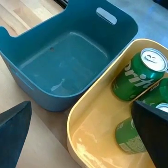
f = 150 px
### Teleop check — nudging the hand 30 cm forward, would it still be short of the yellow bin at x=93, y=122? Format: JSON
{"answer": false}

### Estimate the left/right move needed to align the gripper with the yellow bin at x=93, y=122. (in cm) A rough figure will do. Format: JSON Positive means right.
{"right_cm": 4}

